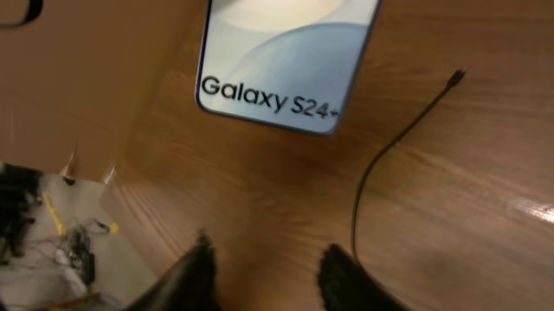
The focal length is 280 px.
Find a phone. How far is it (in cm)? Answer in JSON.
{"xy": [283, 46], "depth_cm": 12.2}
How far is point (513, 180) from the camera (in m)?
0.32
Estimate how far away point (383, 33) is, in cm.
46.6
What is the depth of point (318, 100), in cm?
13.2
